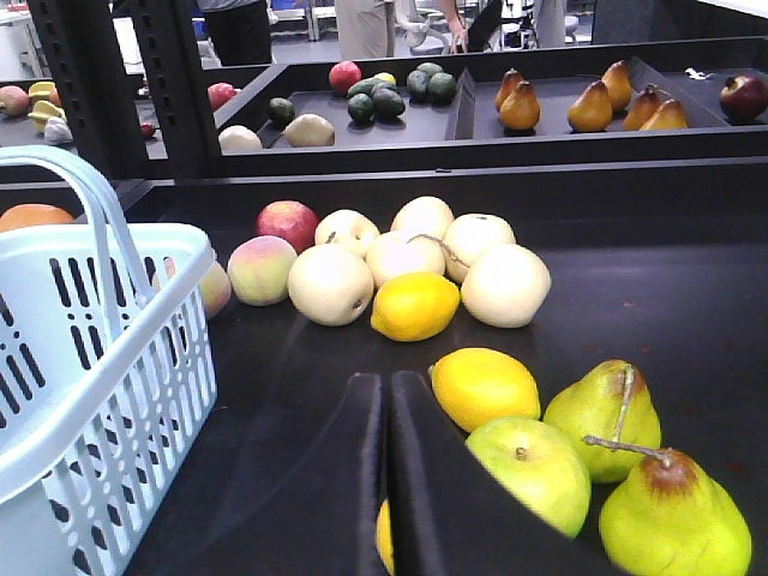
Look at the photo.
Input: To back away from the basket at (108, 383), should the gripper move toward the left or right side of the image?
Output: right
Input: Measuring sideways from the basket at (108, 383), which edge of the frame, right or left, could a ruler reach in the shortest distance?
Output: left
